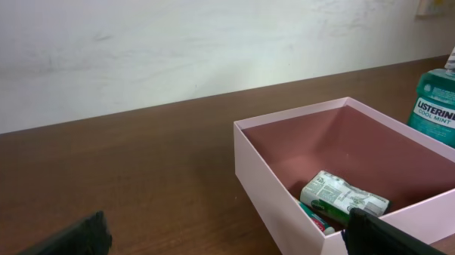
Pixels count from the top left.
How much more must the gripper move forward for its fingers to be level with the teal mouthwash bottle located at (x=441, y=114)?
Looks like 24.1 centimeters.

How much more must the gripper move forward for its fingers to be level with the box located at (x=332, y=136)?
Looks like 29.0 centimeters.

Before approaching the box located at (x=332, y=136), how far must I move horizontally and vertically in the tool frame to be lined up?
It's 17.0 centimeters right and 10.4 centimeters down in the gripper's frame.

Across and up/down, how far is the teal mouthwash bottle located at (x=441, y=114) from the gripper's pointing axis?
Go 29.0 centimeters right and 4.6 centimeters down.

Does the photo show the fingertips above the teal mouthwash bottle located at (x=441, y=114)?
No.

